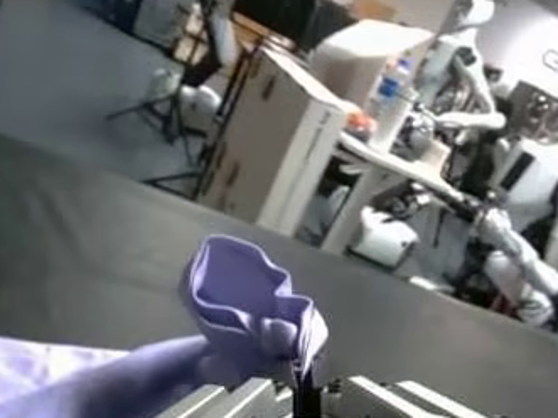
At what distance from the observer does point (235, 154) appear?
6.008ft

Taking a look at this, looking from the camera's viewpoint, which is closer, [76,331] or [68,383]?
[68,383]

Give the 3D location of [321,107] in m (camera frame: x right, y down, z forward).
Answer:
(0.103, -0.247, 1.371)

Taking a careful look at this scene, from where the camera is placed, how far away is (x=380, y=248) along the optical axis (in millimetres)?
3130

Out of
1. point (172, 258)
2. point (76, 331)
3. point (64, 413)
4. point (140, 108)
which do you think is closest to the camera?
point (64, 413)

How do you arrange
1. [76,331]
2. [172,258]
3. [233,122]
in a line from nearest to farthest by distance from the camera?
[76,331] < [172,258] < [233,122]

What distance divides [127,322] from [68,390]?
0.307 feet

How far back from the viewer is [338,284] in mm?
648

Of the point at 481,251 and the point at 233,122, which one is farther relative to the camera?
the point at 481,251

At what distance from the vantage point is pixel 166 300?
46.1cm

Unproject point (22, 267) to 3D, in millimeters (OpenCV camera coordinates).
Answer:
(-193, 44, 415)

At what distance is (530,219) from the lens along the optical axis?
2.125 metres

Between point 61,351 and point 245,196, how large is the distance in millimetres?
1270

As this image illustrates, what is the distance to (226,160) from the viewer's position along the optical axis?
1900 mm

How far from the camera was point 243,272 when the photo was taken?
0.291 m

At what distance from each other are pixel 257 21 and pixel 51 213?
1846 millimetres

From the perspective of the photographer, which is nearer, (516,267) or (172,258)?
(172,258)

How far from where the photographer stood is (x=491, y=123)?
2868mm

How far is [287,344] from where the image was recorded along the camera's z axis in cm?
26.1

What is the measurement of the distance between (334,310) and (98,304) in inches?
10.18

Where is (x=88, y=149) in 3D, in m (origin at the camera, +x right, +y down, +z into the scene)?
(-0.951, -0.295, 2.782)

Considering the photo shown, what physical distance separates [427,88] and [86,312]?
2.976 metres

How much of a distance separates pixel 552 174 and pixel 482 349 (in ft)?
5.215
